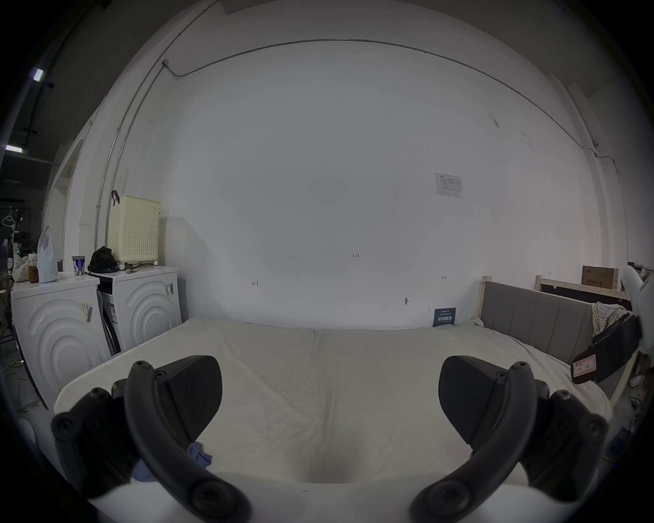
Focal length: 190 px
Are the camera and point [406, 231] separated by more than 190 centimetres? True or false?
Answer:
false
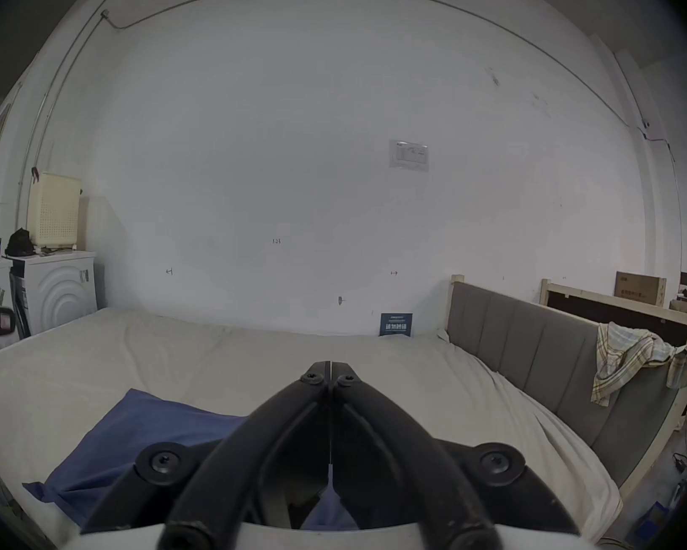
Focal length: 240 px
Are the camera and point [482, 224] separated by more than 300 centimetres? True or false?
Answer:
false
